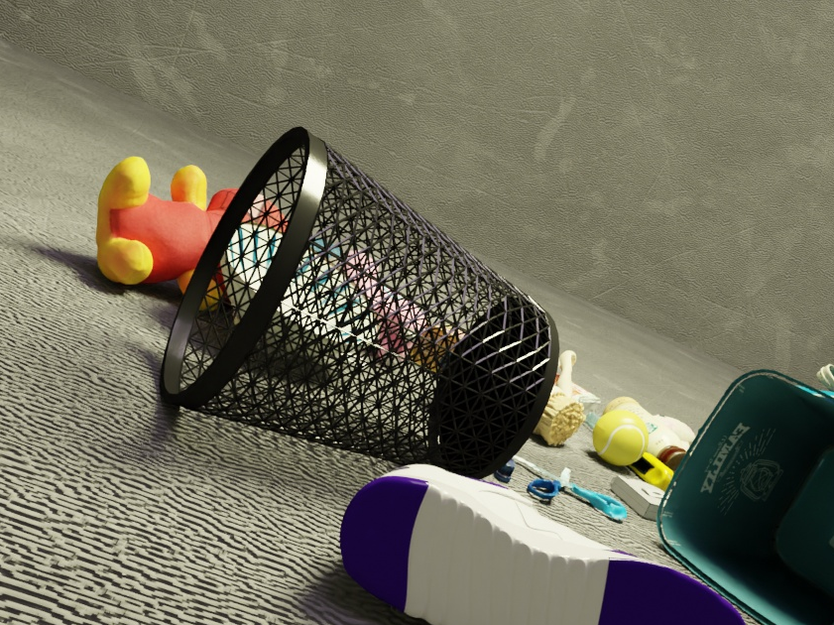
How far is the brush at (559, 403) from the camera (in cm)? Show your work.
Opposite edges: (575, 352), (544, 442)
True size across the view ≈ 11.7 cm
Size in pixels = √((575 − 544)² + (442 − 352)²) = 95 px
Focal length ≈ 910 px
Depth = focal length × true size / size in pixels = 910 × 11.7 / 95 = 112.1 cm
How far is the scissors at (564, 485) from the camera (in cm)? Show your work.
Opposite edges: (518, 456), (621, 522)
True size across the view ≈ 11.7 cm
Size in pixels = √((621 − 518)² + (522 − 456)²) = 122 px
Depth = focal length × true size / size in pixels = 910 × 11.7 / 122 = 87.3 cm
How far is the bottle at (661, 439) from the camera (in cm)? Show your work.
Opposite edges: (610, 400), (685, 453)
True size across the view ≈ 11.5 cm
Size in pixels = √((685 − 610)² + (453 − 400)²) = 92 px
Depth = focal length × true size / size in pixels = 910 × 11.5 / 92 = 113.8 cm
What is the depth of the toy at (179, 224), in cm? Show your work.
Opposite edges: (108, 173), (282, 229)
True size across the view ≈ 18.6 cm
Size in pixels = √((282 − 108)² + (229 − 173)²) = 183 px
Depth = focal length × true size / size in pixels = 910 × 18.6 / 183 = 92.5 cm
